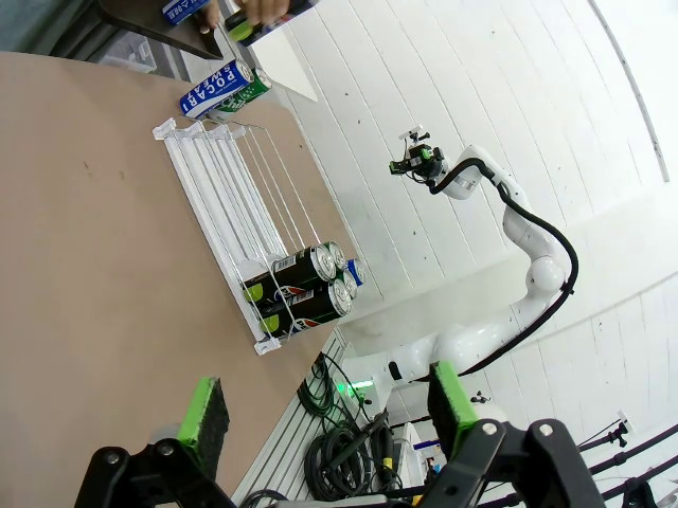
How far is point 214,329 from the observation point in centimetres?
49.2

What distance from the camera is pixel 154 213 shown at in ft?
1.505

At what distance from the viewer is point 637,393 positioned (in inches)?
85.54

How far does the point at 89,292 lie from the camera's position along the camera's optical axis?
1.086 feet

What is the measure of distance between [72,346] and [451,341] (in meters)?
0.895

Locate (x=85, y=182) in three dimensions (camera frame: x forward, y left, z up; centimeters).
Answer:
(36.3, 28.6, 8.7)

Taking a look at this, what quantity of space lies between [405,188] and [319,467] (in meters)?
1.570

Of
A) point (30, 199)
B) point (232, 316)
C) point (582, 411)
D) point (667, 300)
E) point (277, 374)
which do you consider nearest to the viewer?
point (30, 199)

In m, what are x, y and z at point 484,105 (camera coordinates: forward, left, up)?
(1.808, -0.770, 0.807)

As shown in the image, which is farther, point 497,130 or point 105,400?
point 497,130

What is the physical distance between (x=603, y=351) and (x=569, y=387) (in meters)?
0.359

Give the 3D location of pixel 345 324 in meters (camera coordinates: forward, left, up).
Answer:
(2.408, -0.050, -0.413)

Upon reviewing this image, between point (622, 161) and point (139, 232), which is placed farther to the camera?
point (622, 161)

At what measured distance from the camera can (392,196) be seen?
2072 millimetres

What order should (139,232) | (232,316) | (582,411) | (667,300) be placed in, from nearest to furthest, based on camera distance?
(139,232), (232,316), (667,300), (582,411)

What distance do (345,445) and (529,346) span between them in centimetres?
180.2

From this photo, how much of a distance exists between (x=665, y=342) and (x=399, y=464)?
2.346 meters

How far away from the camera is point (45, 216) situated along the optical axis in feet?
0.992

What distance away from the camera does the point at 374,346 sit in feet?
7.902

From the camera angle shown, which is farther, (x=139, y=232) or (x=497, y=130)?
(x=497, y=130)

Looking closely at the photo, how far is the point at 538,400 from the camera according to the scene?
2.369 m

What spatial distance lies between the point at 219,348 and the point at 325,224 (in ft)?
1.972

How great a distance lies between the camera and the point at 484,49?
170.4cm
